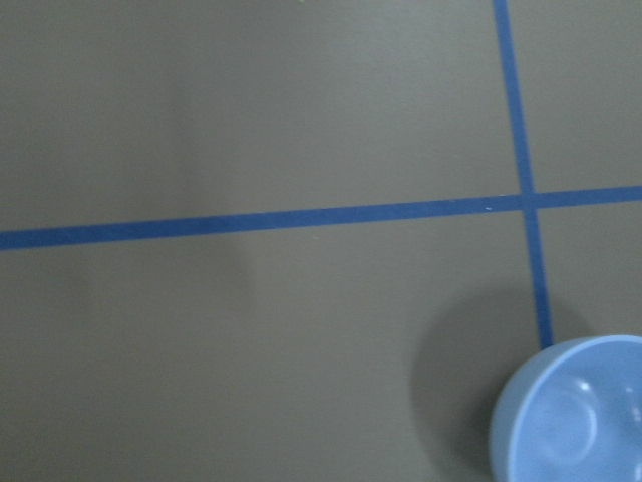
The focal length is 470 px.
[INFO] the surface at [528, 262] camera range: 30 centimetres
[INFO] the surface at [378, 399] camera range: 28 centimetres
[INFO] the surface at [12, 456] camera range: 25 centimetres
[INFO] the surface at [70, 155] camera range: 25 centimetres
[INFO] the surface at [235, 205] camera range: 27 centimetres
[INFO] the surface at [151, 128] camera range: 26 centimetres
